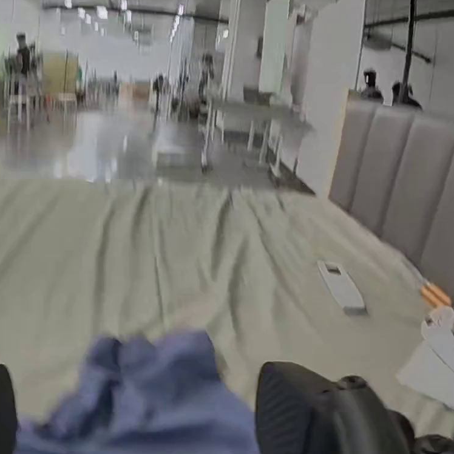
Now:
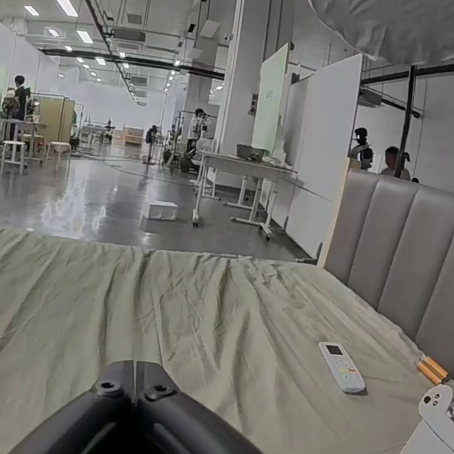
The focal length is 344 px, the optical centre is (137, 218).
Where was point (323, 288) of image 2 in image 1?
[325, 217]
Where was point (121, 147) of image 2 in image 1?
[128, 98]
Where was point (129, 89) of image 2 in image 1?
[134, 39]
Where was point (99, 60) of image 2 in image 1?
[101, 12]
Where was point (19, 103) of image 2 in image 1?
[22, 61]
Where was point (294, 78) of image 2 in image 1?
[299, 20]
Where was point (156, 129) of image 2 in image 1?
[162, 78]
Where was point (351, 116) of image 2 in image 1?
[356, 53]
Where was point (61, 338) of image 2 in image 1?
[60, 261]
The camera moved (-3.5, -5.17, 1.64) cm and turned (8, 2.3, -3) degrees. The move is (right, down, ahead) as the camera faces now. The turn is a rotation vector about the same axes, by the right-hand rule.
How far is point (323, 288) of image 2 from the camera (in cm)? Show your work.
In image 1: (325, 217)
Lens distortion: too large to triangulate
Depth ≈ 87.7 cm
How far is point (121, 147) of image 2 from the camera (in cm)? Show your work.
In image 1: (128, 98)
Lens distortion: small
With the camera's turn undone = (128, 98) rotated by (-8, -2.3, 3) degrees = (120, 149)
Shift in y = 149 − 147 = 2 px, too small to triangulate
Depth ≈ 687.6 cm
